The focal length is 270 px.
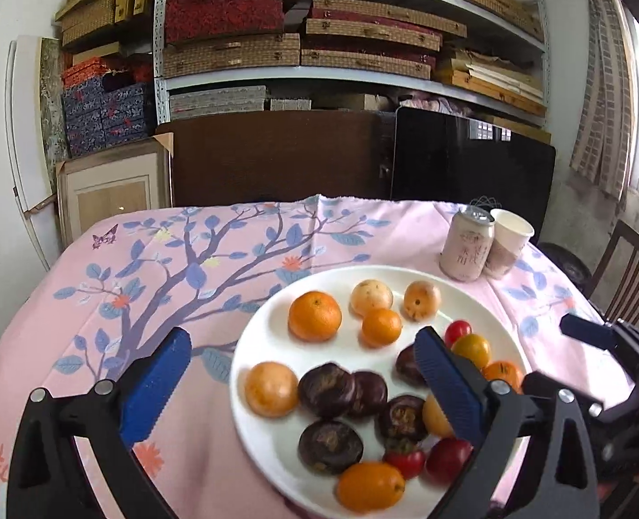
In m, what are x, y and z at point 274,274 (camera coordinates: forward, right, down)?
(0.340, -0.057, 0.019)

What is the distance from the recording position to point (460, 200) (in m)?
1.053

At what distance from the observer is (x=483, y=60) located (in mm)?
900

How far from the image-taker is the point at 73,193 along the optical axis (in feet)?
2.700

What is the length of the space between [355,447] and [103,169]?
125.4 cm

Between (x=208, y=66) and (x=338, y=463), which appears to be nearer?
(x=338, y=463)

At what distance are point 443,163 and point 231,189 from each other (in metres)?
0.855

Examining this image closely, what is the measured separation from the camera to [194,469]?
13.8 cm

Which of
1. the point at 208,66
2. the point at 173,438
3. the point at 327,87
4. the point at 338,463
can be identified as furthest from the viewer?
the point at 327,87

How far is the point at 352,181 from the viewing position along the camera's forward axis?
1.061 meters

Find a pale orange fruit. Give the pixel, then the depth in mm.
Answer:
(435, 414), 138 mm

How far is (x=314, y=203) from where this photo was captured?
51.2cm

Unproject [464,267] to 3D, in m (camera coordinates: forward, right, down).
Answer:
(0.330, 0.194, 0.011)

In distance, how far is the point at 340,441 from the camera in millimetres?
149

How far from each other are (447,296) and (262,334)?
199mm

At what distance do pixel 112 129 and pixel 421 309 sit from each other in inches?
53.57

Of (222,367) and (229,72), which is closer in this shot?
(222,367)

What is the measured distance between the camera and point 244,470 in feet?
0.478
